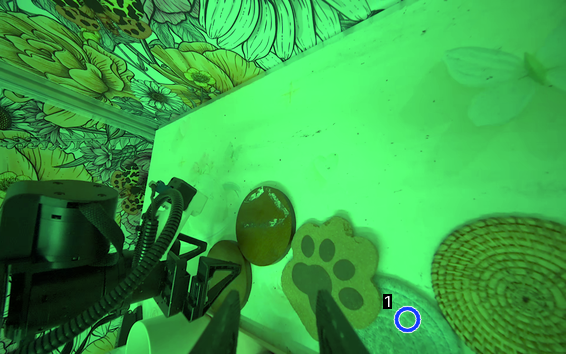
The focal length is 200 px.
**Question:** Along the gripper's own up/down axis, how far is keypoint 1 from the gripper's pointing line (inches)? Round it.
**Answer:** Keypoint 1 is 4 inches down.

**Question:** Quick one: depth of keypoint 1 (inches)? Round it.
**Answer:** Keypoint 1 sits about 7 inches away.

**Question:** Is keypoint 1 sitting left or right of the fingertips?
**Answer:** Keypoint 1? right.

